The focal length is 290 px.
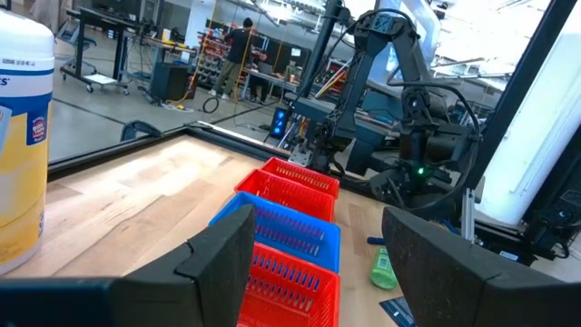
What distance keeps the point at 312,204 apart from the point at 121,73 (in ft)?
12.412

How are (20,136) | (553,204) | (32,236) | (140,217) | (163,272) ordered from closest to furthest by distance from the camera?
1. (163,272)
2. (20,136)
3. (32,236)
4. (140,217)
5. (553,204)

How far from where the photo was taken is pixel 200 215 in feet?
1.258

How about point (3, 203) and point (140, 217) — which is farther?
point (140, 217)

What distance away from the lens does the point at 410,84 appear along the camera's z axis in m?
0.518

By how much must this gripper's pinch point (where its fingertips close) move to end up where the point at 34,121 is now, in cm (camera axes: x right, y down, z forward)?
(-22.1, -5.6, 12.8)

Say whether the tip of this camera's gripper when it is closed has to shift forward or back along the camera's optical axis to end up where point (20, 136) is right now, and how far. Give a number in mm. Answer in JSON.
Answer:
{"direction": "forward", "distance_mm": 119}

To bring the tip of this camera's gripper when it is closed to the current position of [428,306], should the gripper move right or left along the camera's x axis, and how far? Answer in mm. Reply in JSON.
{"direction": "right", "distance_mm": 26}

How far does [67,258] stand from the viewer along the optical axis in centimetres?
26.4

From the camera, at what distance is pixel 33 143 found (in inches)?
9.57

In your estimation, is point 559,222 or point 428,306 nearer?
point 428,306

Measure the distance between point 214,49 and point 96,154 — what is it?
3.775 meters

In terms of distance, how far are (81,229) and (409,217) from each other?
33.2 centimetres

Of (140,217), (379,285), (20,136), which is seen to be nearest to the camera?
(20,136)

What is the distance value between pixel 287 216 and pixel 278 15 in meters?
3.999

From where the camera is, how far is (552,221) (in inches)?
29.22

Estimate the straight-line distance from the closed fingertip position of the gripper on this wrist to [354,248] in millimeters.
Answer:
382

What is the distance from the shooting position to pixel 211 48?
12.619 feet

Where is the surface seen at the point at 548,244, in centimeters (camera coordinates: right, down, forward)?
(67.7, 20.8, 77.0)

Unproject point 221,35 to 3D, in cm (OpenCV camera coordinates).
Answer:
(-95.2, -174.2, 391.2)

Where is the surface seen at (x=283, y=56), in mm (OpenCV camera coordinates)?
(-125, -1436, 3850)

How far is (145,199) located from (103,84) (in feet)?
11.376

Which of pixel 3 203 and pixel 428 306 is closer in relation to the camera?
pixel 428 306

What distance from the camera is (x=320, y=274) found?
310mm

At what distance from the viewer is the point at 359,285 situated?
38.1 centimetres

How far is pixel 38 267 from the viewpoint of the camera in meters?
0.247

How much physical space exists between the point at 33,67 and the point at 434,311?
0.297 meters
